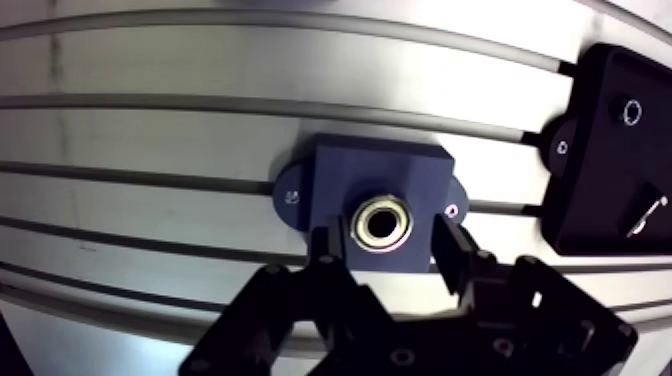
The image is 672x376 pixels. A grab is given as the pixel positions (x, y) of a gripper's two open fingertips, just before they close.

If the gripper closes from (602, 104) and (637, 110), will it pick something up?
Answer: Yes

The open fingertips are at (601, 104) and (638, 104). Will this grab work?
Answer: Yes

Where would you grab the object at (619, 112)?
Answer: [[599, 116], [638, 99]]

